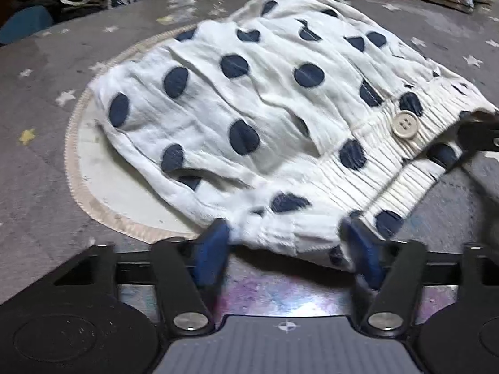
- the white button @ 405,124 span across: 18 mm
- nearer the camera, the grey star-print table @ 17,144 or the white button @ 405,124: the white button
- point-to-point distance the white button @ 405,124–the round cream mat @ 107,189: 195 mm
